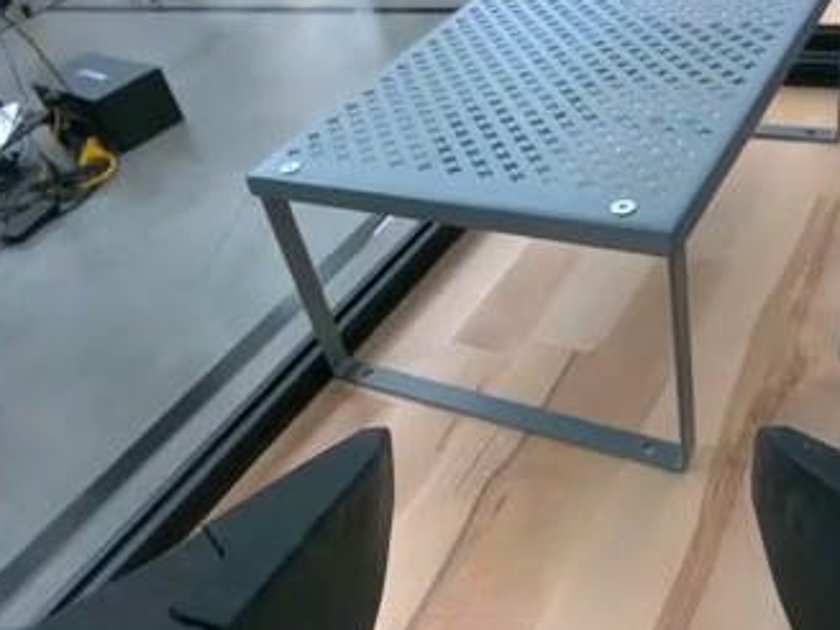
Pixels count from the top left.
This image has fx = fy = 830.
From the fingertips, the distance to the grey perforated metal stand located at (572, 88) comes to 12.7 inches.
